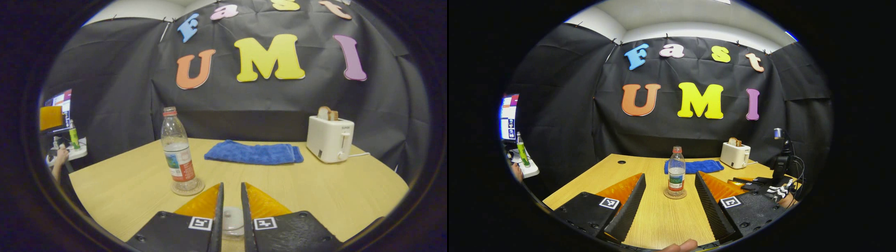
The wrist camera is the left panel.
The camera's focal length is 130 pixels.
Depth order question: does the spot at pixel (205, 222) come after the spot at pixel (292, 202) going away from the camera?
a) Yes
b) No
b)

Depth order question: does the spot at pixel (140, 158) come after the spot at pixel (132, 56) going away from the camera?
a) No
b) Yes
a)

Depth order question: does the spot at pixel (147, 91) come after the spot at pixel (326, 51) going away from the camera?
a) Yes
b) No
a)

